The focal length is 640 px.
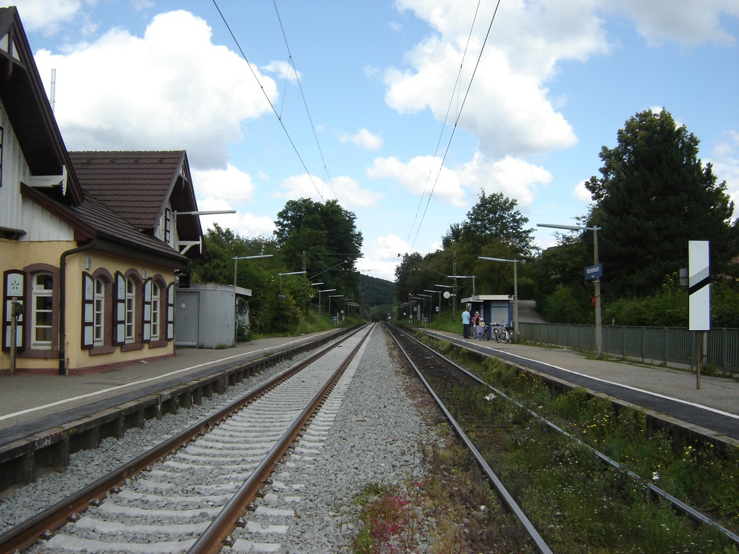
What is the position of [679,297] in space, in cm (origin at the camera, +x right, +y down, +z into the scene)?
(1212, 81, 2511)

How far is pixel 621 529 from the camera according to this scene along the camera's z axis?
16.8ft

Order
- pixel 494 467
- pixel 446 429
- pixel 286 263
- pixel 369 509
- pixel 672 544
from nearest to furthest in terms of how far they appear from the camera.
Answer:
pixel 672 544 → pixel 369 509 → pixel 494 467 → pixel 446 429 → pixel 286 263

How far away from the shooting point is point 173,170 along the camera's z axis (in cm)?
2127

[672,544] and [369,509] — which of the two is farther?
[369,509]

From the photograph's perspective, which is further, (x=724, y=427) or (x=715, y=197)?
(x=715, y=197)

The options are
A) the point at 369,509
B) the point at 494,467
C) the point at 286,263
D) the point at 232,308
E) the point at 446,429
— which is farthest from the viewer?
the point at 286,263

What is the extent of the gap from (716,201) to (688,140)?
19.0 ft

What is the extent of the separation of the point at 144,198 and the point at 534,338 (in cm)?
2292

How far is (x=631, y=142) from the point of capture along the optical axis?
4878 centimetres

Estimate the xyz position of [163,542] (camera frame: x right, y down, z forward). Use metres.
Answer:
(-1.55, 1.99, 4.83)

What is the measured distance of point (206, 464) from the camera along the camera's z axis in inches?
289

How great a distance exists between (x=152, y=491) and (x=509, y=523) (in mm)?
3368

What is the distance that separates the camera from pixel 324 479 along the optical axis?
6785 millimetres

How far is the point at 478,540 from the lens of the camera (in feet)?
16.6

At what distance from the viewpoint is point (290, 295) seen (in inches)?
2009

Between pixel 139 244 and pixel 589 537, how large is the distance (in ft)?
46.7

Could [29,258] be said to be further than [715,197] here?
No

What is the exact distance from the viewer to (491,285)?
65125mm

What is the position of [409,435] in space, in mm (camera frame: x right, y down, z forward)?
(583, 2309, 9344)

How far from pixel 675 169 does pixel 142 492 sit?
129ft

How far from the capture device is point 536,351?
1046 inches

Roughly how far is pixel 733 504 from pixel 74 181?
558 inches
